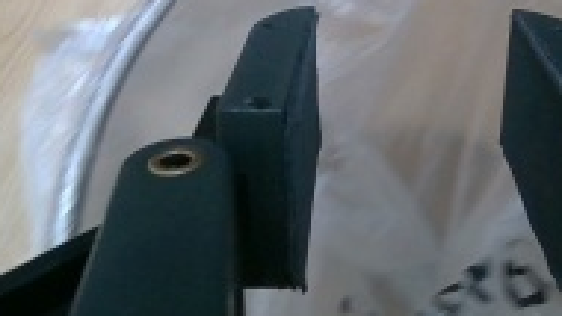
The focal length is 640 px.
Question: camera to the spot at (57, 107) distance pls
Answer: 283 millimetres

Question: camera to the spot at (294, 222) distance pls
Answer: 87 millimetres

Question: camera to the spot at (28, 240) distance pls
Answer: 268 millimetres

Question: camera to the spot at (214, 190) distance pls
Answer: 73 millimetres

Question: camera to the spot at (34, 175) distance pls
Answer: 275 millimetres

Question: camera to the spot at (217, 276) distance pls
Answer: 61 millimetres

